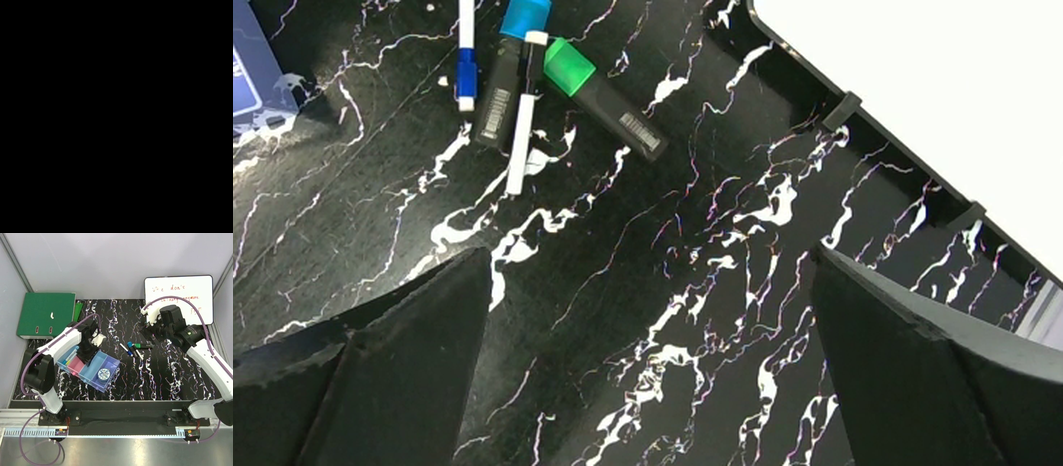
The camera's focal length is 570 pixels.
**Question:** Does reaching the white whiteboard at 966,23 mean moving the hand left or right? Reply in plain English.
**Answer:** For alignment with the white whiteboard at 966,23, the direction of travel is right.

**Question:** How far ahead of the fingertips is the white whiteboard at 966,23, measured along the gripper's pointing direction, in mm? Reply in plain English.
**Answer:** Only counting the approach direction, the white whiteboard at 966,23 is forward of the fingertip plane by 252 millimeters.

